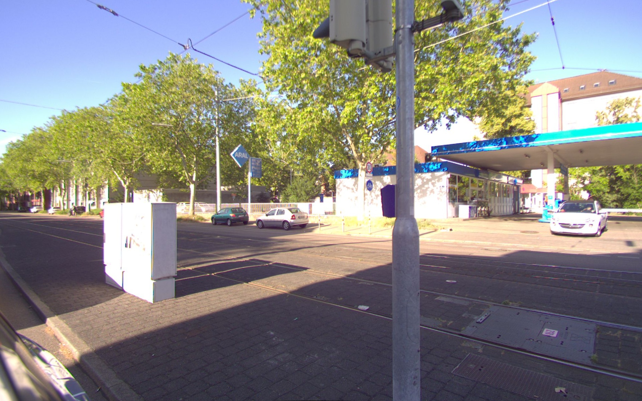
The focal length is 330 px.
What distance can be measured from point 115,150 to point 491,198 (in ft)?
131

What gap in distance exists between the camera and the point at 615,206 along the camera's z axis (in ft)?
137

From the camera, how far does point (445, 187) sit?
22.8m

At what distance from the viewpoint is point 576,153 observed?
2288cm

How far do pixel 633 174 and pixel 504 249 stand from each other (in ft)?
138

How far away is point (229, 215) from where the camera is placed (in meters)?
25.8

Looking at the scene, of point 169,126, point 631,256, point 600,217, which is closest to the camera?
point 631,256

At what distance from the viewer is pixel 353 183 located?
91.1 feet

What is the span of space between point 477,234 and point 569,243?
3852 millimetres

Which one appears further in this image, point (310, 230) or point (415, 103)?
point (310, 230)

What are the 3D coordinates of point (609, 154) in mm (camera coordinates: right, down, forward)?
(20363, -3039, 23192)

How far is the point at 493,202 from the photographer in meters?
32.0

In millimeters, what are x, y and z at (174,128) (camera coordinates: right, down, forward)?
(-12922, -6312, 30458)

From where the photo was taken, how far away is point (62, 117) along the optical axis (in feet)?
165

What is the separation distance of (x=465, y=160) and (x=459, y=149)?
172 inches

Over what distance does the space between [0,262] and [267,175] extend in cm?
5193

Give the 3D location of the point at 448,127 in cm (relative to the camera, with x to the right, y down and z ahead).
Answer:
(816, -428, 2054)

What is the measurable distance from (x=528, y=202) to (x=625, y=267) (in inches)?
1944

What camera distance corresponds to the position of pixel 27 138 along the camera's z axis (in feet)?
195

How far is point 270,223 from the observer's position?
878 inches

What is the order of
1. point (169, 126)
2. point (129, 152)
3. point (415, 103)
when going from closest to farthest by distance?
1. point (415, 103)
2. point (169, 126)
3. point (129, 152)

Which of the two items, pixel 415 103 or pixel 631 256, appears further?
pixel 631 256

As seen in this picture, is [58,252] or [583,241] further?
[583,241]
